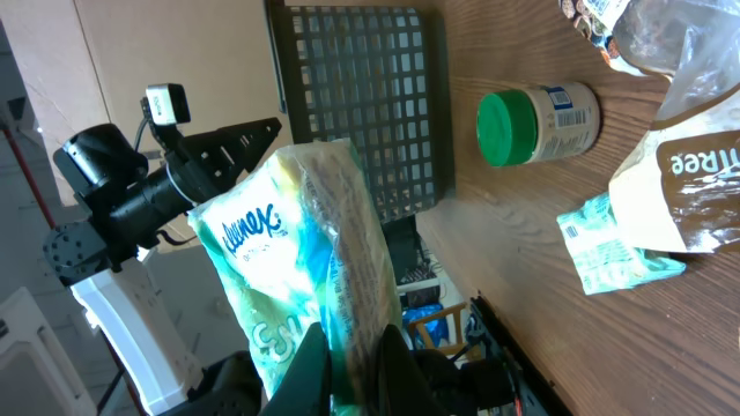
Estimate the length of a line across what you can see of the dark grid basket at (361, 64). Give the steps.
True size ≈ 26.4 cm
Edges: (290, 114), (448, 104)
Apparent size = √((448 - 290)² + (114 - 104)²) = 158 px
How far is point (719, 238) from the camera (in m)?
0.194
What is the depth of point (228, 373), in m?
0.466
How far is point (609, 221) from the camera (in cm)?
29.1
